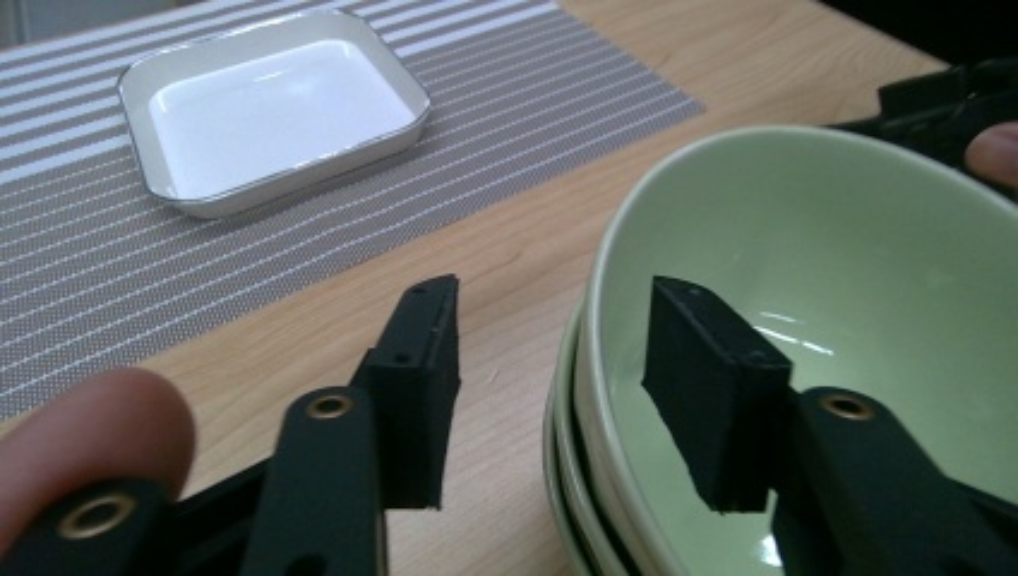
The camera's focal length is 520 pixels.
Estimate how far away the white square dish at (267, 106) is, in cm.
27.8
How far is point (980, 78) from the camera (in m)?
0.25
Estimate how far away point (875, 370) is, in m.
0.16
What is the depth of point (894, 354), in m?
0.16
